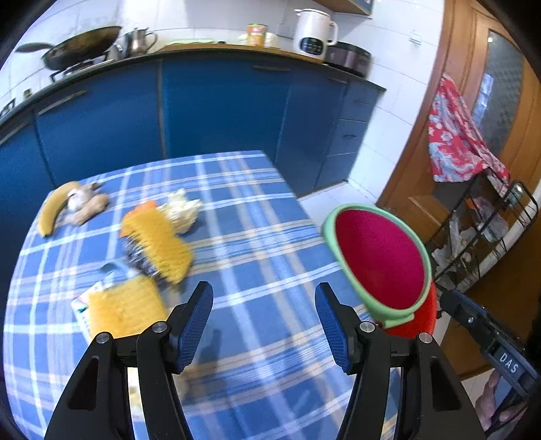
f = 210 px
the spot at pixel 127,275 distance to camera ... 7.7 inches
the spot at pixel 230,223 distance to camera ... 11.6 inches
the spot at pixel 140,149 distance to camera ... 19.9 inches
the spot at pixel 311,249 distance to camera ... 11.1 inches
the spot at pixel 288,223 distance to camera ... 12.2 inches
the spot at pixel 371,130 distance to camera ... 45.3 inches
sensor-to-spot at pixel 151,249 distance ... 7.3 inches
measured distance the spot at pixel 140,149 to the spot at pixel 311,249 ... 21.9 inches
